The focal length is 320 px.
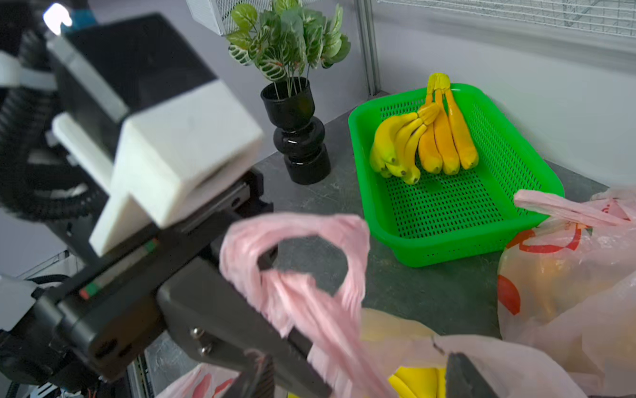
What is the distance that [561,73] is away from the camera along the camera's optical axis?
0.480 meters

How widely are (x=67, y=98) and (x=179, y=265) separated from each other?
68 mm

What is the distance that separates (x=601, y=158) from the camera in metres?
0.479

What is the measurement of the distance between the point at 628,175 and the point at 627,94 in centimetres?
12.3

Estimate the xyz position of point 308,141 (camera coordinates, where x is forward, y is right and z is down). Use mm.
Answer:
(611, -14, -102)

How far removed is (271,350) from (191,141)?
83 millimetres

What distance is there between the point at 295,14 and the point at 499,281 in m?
0.479

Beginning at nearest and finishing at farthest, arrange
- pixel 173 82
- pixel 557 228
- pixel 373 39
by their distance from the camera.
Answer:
pixel 173 82
pixel 557 228
pixel 373 39

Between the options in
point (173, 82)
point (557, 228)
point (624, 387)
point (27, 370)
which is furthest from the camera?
point (27, 370)

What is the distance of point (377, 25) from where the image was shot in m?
0.798

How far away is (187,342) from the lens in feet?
0.461

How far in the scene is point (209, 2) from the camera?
49.1 centimetres

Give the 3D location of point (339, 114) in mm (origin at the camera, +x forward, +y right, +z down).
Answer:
(884, 66, -219)

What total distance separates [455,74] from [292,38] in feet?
1.184

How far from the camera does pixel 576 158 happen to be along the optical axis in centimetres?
51.4

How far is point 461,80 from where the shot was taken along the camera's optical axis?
2.139ft

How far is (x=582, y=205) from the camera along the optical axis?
1.027ft

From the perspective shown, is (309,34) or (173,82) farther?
(309,34)

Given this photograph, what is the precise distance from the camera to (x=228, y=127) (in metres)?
0.082

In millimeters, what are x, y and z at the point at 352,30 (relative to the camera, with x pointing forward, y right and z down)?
(808, 92, -403)

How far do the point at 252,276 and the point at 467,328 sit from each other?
368 mm

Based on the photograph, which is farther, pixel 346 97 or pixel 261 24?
pixel 346 97

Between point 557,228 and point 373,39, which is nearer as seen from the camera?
point 557,228
